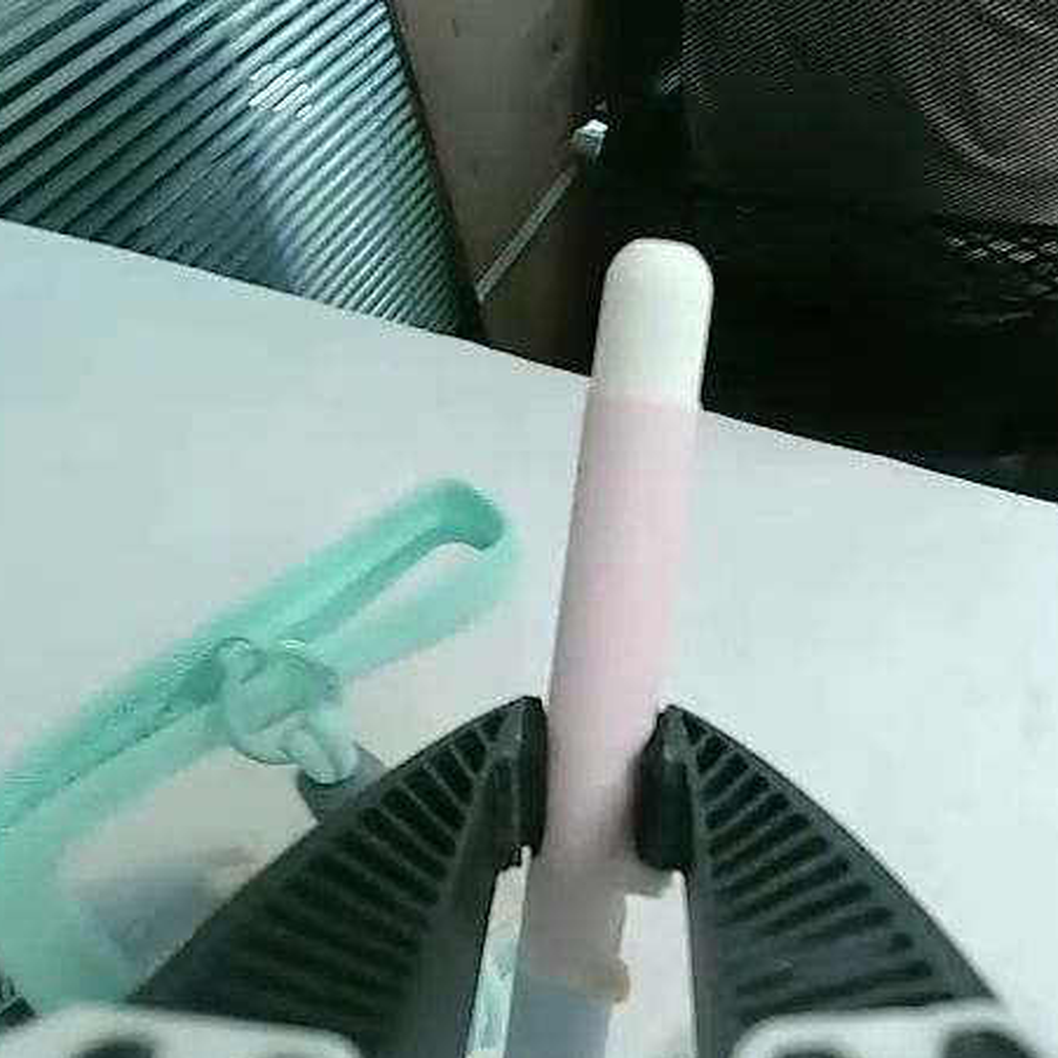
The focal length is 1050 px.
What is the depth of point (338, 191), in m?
1.01
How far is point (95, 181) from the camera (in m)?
0.81
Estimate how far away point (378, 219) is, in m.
1.06
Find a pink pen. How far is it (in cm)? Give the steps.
Pixel: (636, 468)
Edges: (552, 678), (657, 691)
Span in pixels = sqrt((657 - 552)^2 + (691 - 678)^2) = 106 px
Real span: about 1.4 cm
Distance from the camera = focal length * real span / span in pixels = 1050 * 1.4 / 106 = 13.9 cm
